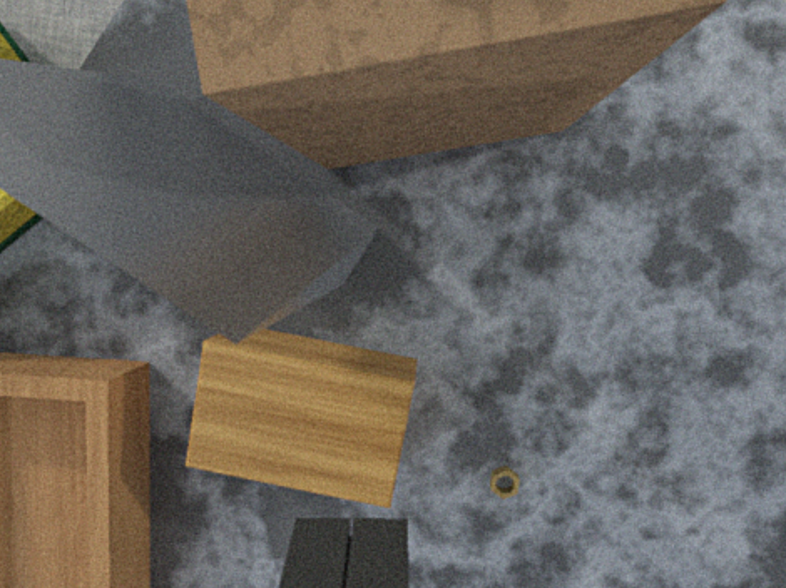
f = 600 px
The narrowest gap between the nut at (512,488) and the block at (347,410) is 3.4 cm.
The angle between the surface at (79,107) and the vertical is 12°.
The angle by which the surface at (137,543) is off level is 90°.
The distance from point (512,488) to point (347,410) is 7.5 cm.
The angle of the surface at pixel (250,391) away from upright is 90°.
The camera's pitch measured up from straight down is 7°.
